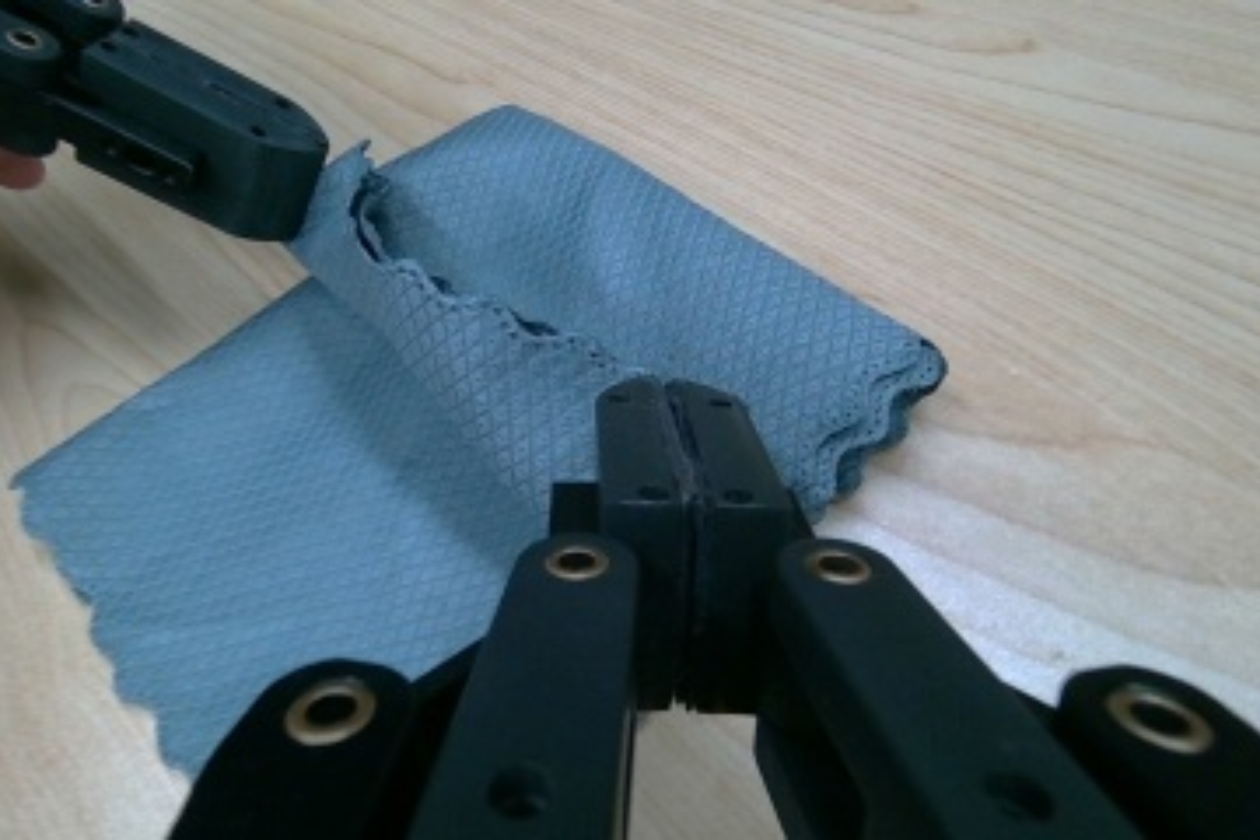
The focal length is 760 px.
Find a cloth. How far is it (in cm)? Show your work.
Position in the image: (288, 516)
Endpoints: (56, 551), (774, 254)
Apparent span = √((774 - 56)² + (551 - 254)²) = 777 px
Actual span ≈ 14.5 cm
Depth = focal length × actual span / apparent span = 760 × 14.5 / 777 = 14.2 cm
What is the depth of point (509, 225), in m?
0.155
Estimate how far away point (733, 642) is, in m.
0.077
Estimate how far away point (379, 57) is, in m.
0.233
